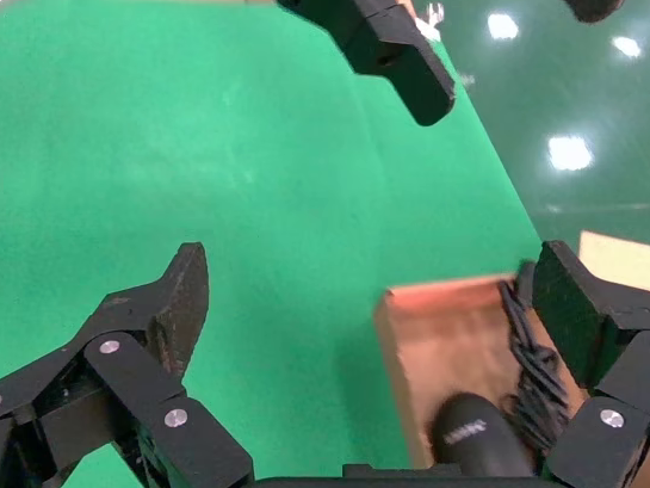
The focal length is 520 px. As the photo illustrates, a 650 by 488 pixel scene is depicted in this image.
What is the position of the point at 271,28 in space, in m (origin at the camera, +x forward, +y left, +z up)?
(0.685, 0.071, 0.286)

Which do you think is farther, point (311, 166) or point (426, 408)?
point (311, 166)

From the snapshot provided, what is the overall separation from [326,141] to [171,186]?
6.99 inches

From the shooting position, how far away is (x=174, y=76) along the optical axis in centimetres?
60.2

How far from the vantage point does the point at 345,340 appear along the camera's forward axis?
0.451m

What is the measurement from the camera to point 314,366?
43.3cm

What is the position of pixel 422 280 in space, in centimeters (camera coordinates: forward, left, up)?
(49.8, -9.4, -3.5)

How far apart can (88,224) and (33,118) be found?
0.151 metres

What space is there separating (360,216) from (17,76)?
39.9 centimetres

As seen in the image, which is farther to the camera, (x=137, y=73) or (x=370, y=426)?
(x=137, y=73)

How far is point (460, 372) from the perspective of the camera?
44.6 cm

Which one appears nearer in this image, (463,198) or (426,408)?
(426,408)

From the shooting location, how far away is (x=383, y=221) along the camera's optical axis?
0.532 meters

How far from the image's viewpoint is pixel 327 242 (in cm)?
50.7

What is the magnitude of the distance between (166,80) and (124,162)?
0.132 m

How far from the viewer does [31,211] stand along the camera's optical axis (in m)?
0.474

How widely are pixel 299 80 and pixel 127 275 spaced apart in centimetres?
32.3

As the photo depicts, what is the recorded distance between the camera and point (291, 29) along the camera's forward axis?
2.270 feet

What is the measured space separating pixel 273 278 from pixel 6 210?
0.806 ft

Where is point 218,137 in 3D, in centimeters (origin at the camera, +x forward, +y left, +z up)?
(56.1, 11.4, 11.4)

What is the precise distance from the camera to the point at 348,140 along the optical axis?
23.22 inches
